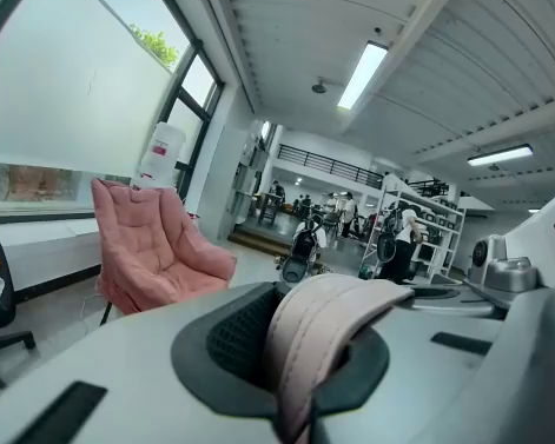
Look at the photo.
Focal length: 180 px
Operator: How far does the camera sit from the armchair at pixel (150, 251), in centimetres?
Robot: Roughly 95.0 cm.
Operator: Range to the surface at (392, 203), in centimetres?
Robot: Roughly 345.9 cm.
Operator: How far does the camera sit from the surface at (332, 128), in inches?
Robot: Roughly 136.5 in.
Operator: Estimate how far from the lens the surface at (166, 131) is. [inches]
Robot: Roughly 46.8 in.
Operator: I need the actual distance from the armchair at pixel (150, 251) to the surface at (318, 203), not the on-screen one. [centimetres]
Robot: Roughly 444.3 cm.
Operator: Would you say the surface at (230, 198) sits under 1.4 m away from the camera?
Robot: No.
